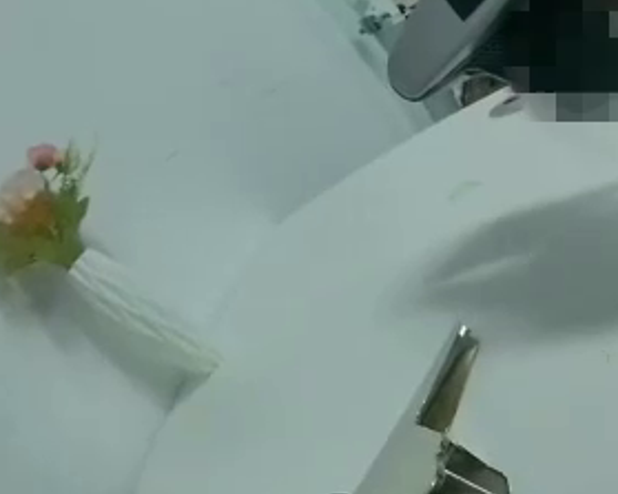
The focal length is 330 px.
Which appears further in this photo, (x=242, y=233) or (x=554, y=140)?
(x=242, y=233)

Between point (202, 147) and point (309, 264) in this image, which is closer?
point (309, 264)

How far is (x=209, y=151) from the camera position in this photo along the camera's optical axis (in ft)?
2.353

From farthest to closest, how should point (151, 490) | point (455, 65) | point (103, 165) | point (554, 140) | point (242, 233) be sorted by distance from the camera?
point (242, 233) → point (103, 165) → point (151, 490) → point (554, 140) → point (455, 65)

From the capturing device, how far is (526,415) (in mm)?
114

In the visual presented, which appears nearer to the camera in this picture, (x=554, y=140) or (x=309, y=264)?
(x=554, y=140)

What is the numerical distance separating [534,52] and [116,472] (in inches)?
23.00

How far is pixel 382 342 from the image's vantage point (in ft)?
0.738

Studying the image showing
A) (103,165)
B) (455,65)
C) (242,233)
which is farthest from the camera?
(242,233)

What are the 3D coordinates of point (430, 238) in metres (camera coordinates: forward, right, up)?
(0.277, 0.103, 0.010)

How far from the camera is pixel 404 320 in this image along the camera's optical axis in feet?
0.739

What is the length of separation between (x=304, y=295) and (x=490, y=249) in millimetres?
215

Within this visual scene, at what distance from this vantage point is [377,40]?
1379mm

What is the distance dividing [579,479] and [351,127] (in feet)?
3.862

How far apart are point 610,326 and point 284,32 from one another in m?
1.252

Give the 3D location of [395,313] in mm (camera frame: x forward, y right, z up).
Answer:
(237, 63, -48)

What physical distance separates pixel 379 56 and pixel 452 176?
1376 millimetres

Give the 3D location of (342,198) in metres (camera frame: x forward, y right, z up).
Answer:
(0.543, 0.051, 0.078)

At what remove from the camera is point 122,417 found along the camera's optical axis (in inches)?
16.55

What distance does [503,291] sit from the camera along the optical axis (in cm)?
17.7

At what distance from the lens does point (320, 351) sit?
276 millimetres

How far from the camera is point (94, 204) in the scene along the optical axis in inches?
20.69

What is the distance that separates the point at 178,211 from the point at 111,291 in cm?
26.3
